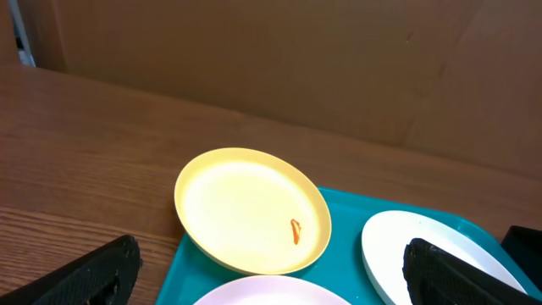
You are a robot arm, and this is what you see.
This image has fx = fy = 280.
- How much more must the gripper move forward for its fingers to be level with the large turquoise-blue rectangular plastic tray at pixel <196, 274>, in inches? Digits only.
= 4.3
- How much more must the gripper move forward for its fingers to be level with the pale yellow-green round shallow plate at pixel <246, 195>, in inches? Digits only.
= 8.7
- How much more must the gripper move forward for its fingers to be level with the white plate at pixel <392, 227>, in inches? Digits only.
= 8.3
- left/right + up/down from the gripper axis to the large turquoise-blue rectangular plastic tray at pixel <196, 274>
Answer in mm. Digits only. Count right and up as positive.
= (-71, -145)
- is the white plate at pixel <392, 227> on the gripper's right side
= Yes
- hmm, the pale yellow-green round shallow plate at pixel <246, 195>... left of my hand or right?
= left
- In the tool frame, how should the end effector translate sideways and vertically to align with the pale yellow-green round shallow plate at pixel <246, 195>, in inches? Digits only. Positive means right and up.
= (-1.3, -5.1)
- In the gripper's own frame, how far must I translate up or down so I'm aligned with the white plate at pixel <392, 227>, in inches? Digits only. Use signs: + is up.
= -6.9
